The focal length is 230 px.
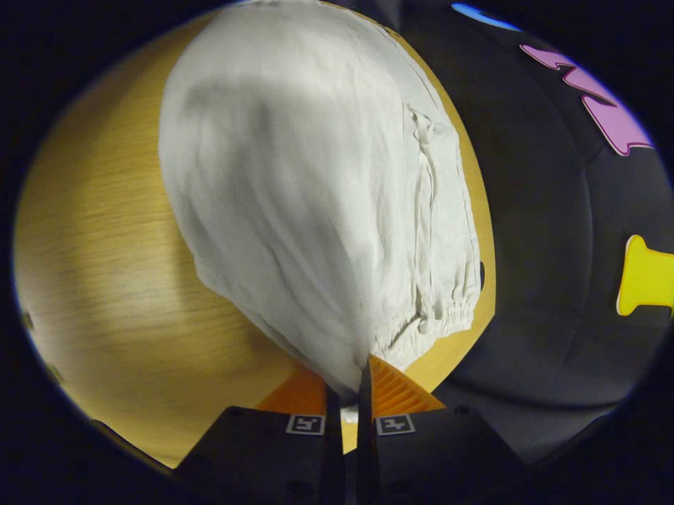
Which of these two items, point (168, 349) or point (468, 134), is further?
point (468, 134)

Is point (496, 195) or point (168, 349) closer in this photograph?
point (168, 349)

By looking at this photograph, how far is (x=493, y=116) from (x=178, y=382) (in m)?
0.76

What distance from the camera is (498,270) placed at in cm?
46.3

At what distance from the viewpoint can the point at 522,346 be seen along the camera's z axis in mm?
384

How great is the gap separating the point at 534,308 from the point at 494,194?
337 millimetres

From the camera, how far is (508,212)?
1.364 ft

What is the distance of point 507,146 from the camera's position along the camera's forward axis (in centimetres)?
37.2

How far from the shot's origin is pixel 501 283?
1.495 feet

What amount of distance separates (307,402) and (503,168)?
2.009 feet

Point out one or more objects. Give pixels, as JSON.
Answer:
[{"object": "gathered elastic waist", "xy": [451, 315]}, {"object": "trousers", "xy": [303, 196]}]

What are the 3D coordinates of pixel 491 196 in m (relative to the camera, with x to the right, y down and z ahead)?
(0.385, -0.163, 0.450)

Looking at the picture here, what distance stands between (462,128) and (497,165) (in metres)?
0.14

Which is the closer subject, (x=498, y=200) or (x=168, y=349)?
(x=168, y=349)

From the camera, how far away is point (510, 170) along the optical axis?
382 millimetres

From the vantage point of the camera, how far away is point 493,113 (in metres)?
0.36

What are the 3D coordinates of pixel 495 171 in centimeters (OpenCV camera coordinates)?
(39.0, -23.4, 42.3)

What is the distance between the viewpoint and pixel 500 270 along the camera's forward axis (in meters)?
0.46
